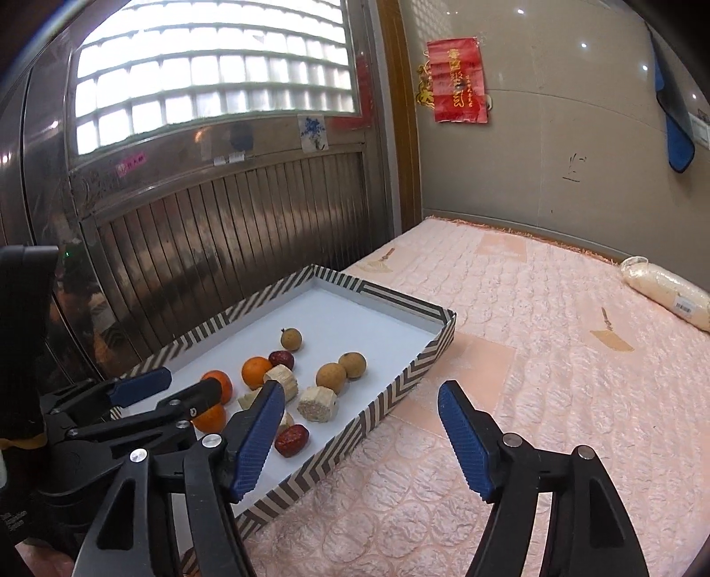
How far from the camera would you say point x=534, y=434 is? Looks like 0.175 m.
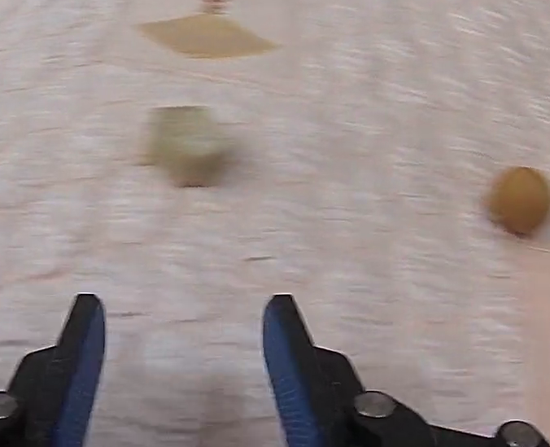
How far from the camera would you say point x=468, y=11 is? Looks like 0.302 m.
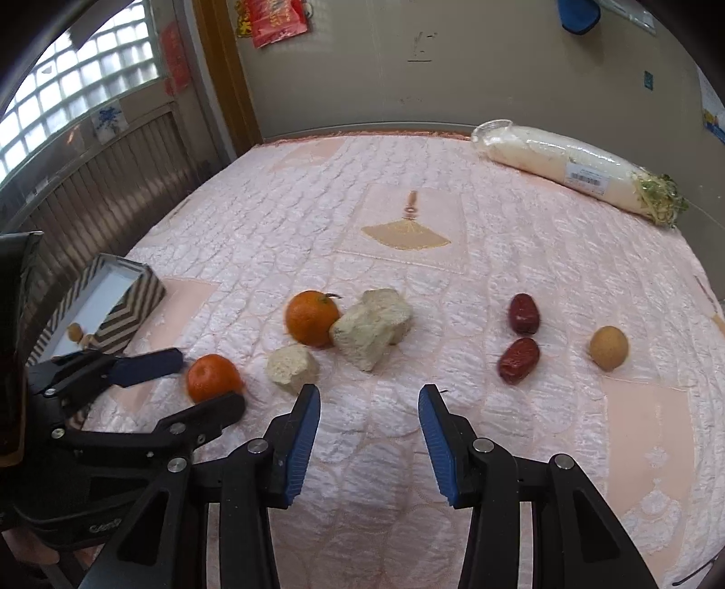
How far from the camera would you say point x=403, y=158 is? Looks like 0.343 m.
